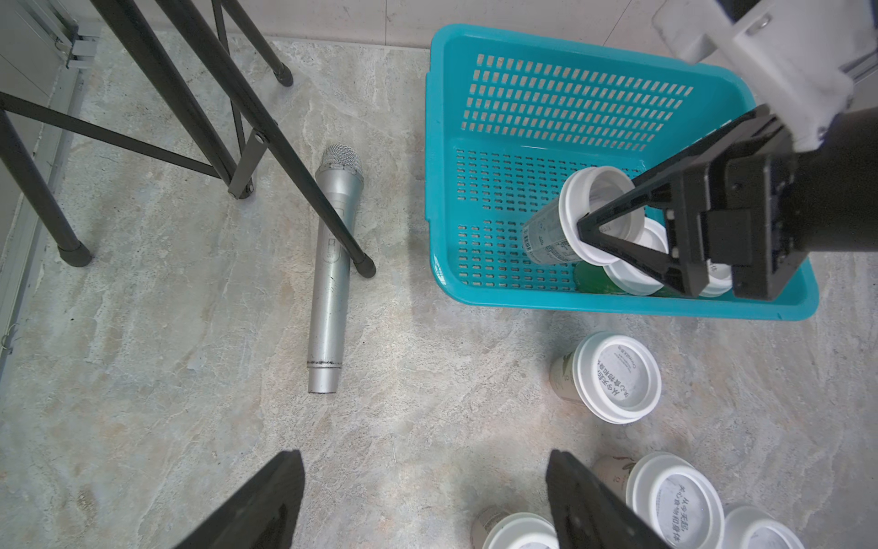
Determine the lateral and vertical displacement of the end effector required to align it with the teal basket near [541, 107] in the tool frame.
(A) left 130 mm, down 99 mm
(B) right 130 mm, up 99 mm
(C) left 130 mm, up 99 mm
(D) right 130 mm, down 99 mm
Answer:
B
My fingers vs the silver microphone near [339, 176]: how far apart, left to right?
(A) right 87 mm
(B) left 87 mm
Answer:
B
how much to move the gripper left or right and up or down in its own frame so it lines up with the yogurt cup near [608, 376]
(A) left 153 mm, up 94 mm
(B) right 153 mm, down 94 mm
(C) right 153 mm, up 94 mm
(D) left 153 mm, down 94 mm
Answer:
B
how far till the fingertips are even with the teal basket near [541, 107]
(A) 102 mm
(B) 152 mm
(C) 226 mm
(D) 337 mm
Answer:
D
